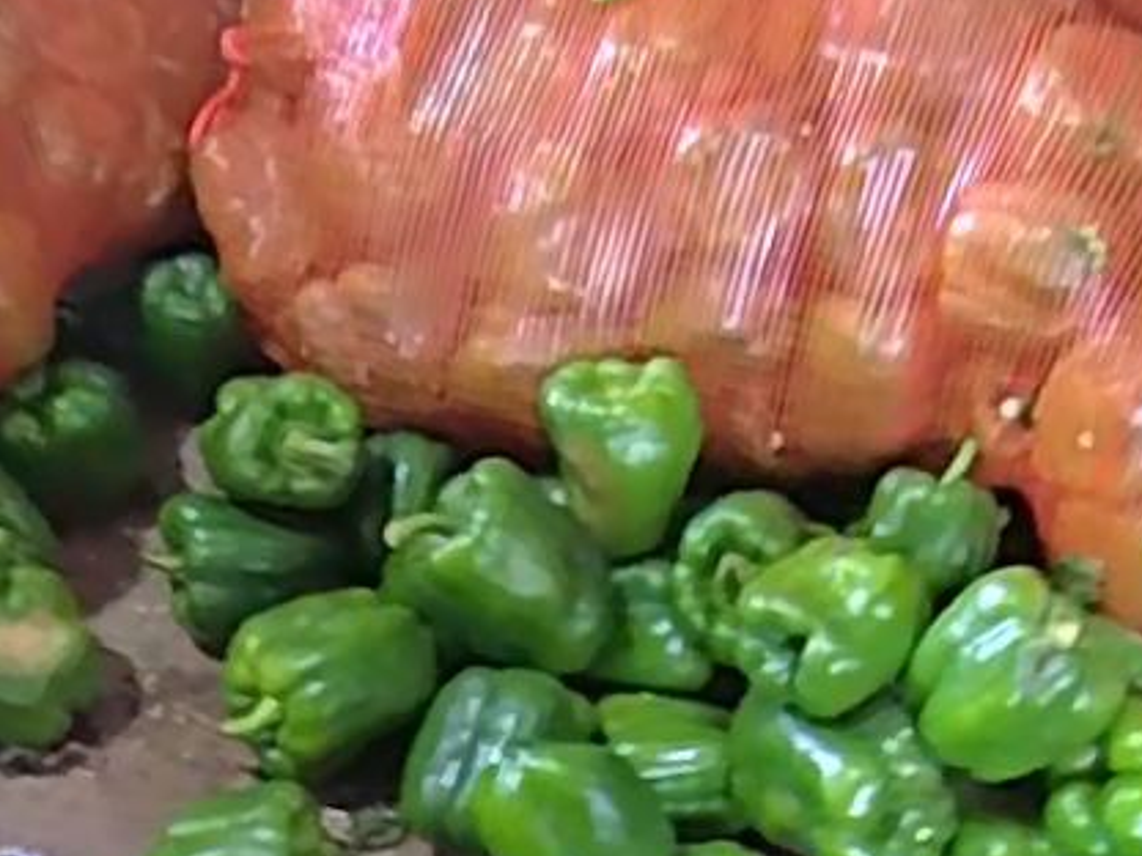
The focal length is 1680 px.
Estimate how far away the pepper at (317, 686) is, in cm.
87.9
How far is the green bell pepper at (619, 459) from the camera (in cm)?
89.3
